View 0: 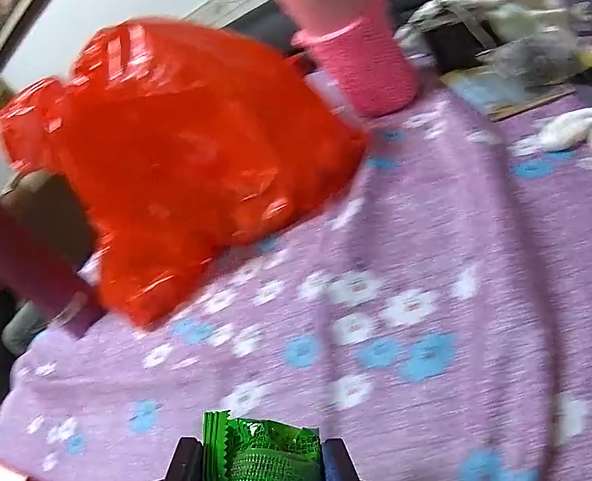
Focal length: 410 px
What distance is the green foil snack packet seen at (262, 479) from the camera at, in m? 0.097 meters.
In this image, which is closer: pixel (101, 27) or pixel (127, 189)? Pixel (127, 189).
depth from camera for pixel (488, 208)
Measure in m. 0.204 meters.
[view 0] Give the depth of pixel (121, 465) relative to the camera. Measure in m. 0.223 meters.
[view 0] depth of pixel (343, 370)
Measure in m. 0.193 meters.
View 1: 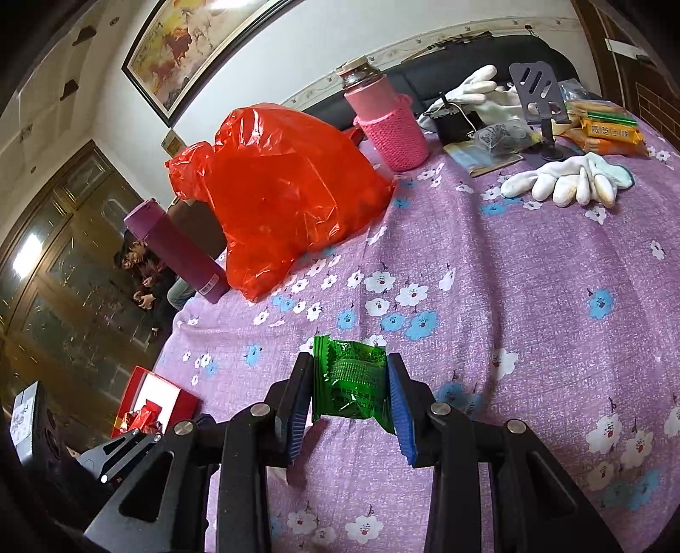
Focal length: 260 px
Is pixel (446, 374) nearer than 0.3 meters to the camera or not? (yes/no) Yes.
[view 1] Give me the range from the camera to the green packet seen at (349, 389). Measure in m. 0.108 meters.
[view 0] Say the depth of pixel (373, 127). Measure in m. 0.360 meters.
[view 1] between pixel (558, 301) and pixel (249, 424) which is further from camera Pixel (558, 301).
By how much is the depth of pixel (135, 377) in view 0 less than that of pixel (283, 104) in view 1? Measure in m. 1.103 meters.
